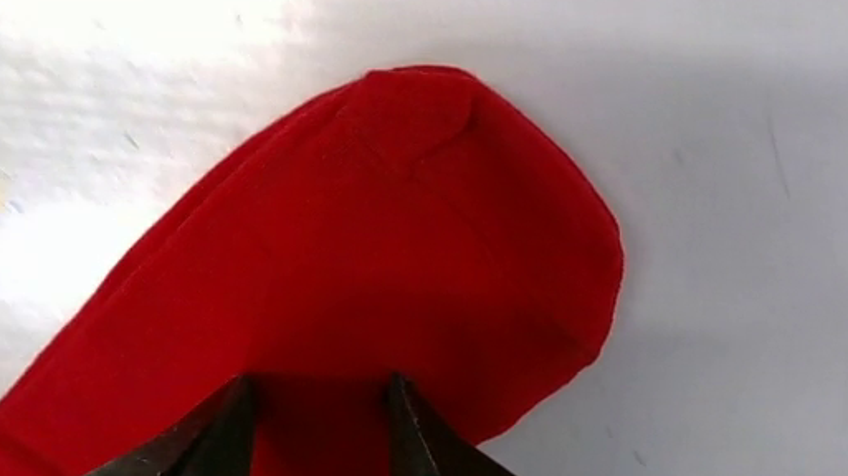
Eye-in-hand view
Along the camera's viewing axis, the red fabric at (362, 235) is 13 cm out.
The lateral shift required before the jaws line up with the red fabric at (362, 235) is 1 cm right.
